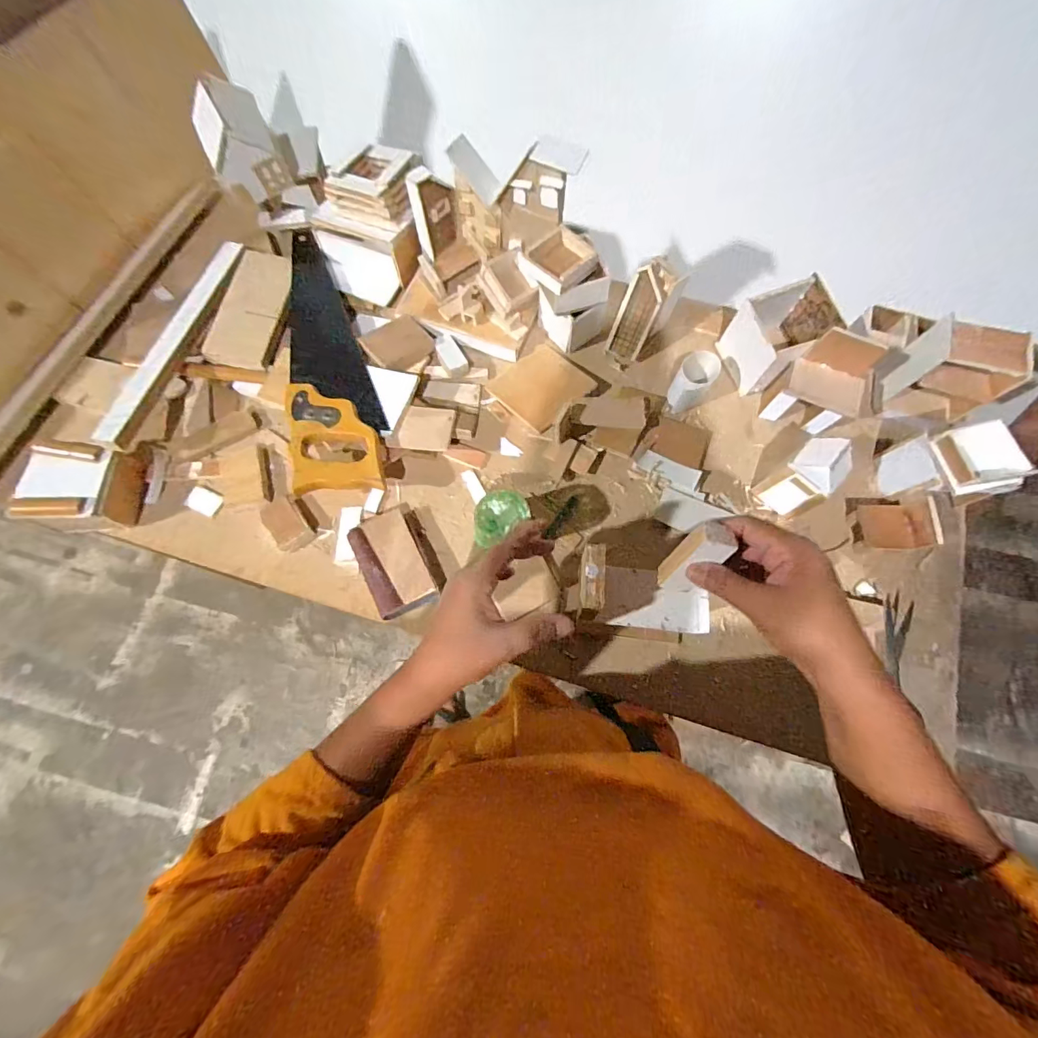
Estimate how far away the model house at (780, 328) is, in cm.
55.0
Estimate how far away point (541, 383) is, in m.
0.569
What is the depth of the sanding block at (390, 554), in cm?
49.9
